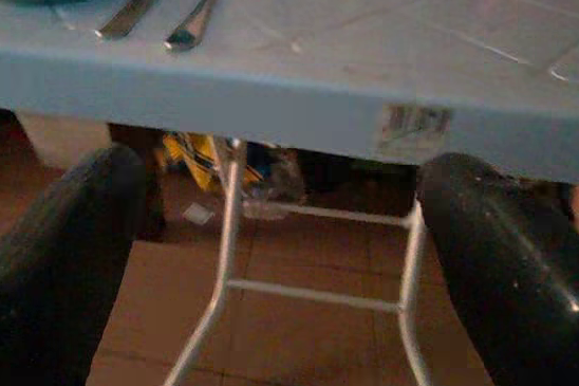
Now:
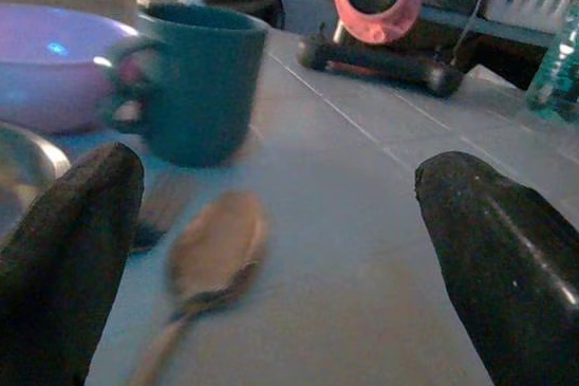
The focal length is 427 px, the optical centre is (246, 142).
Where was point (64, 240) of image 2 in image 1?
on the gripper
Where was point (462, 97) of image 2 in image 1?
out of view
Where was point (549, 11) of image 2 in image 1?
out of view
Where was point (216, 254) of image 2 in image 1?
out of view
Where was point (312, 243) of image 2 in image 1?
out of view
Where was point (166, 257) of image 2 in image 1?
out of view
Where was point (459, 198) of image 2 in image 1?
on the gripper
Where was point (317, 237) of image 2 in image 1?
out of view
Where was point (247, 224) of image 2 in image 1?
out of view
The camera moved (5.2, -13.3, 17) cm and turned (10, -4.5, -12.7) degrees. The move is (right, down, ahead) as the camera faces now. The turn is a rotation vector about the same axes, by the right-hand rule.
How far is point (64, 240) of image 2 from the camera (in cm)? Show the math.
Match in image 1: it moves with the camera, so can't triangulate
Depth by eye ≈ 6.4 cm
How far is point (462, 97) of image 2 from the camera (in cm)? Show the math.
Match in image 1: out of view, so can't triangulate
Depth by eye ≈ 54.2 cm
